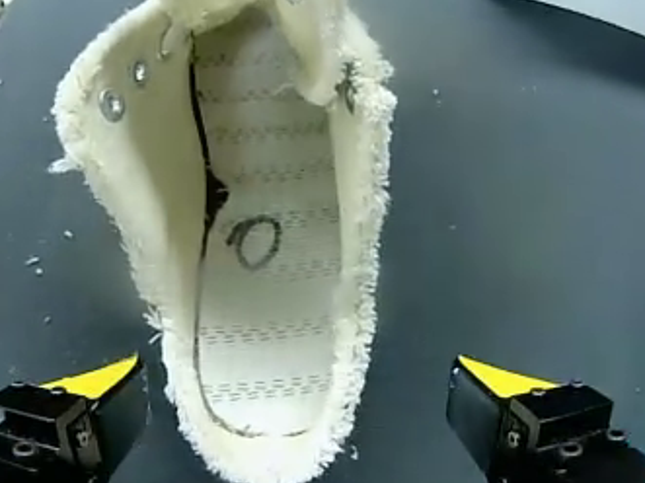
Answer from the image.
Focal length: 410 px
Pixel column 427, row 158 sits 8 inches from the camera.
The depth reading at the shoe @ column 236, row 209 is 7 inches.
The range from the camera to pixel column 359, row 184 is 4 inches.
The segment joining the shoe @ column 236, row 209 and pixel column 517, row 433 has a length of 6 inches.
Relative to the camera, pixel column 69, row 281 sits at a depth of 7 inches.
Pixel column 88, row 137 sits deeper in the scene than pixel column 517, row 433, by 1 inch.
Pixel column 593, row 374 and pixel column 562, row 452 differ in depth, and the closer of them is pixel column 562, row 452.
